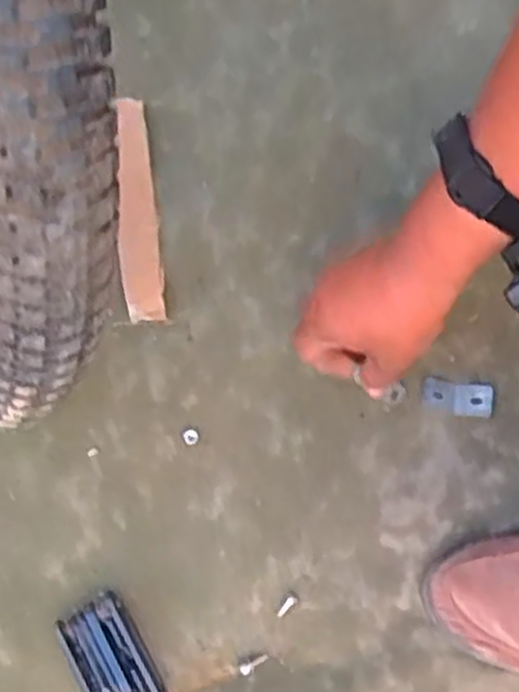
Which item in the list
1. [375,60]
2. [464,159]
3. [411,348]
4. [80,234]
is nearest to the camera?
[80,234]

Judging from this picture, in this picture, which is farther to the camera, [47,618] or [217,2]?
[217,2]

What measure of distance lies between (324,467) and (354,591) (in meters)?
0.093

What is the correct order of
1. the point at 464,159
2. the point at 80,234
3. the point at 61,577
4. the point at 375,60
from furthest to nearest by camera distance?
1. the point at 375,60
2. the point at 61,577
3. the point at 464,159
4. the point at 80,234

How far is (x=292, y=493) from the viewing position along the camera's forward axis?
585mm

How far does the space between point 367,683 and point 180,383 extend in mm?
256

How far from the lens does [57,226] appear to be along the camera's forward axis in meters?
0.309

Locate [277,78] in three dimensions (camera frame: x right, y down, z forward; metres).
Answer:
(0.016, -0.236, 0.744)

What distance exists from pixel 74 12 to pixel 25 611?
1.336ft

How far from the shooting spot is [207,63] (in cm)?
74.9

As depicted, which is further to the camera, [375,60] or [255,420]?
[375,60]

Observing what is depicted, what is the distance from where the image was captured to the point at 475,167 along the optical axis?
43.1cm

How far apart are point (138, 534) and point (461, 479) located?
238 mm

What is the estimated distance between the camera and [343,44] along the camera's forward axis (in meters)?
0.749

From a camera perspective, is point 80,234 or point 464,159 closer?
point 80,234

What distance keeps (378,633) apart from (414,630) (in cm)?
2.5

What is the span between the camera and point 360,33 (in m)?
0.751

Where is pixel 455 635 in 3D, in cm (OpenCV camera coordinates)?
(13.2, 19.6, 53.2)

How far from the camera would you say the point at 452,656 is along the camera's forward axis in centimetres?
52.9

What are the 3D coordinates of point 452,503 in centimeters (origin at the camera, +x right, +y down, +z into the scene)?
(13.9, 11.4, 57.8)

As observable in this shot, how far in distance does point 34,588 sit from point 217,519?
0.440ft

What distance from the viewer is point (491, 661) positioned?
520 mm

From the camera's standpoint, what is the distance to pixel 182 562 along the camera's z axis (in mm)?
564
